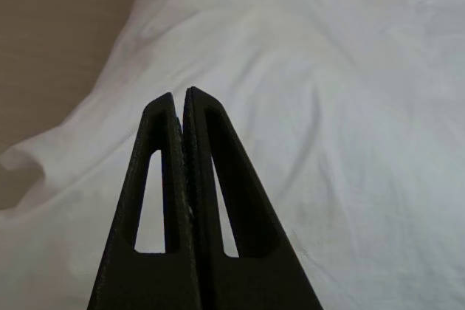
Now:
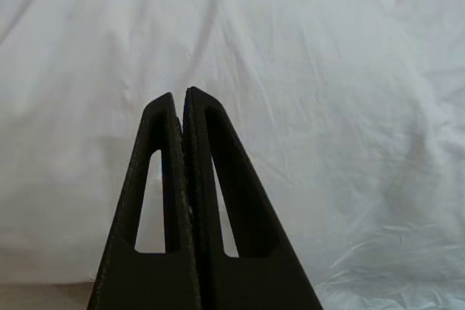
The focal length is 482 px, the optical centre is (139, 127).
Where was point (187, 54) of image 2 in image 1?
[282, 175]
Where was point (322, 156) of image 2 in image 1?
[404, 298]
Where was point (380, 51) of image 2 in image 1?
out of view
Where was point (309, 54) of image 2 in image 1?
[397, 196]
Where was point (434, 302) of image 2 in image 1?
out of view
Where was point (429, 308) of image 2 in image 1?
out of view
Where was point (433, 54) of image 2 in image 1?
out of view
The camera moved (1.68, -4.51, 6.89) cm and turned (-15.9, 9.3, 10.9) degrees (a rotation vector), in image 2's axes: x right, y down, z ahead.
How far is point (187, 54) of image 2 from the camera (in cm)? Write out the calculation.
Same point in image 1: (282, 175)
Lens distortion: small
Corrected for the turn = (282, 175) rotated by (15.9, -9.3, -10.9) degrees = (195, 21)
Shift in y = 21 − 54 = -33 px
Pixels from centre = 21 − 127 = -106 px
Depth = (focal length × move down − pixels from centre × move ahead) / shift = (482 × (-4.51) − (-106) × 6.89) / (-33) = (-2173.82 − (-730.34)) / (-33) = -1443.48 / (-33) = 43.7 cm
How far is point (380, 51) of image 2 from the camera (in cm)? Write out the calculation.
Same point in image 1: out of view, so can't triangulate
Estimated depth ≈ 47.3 cm
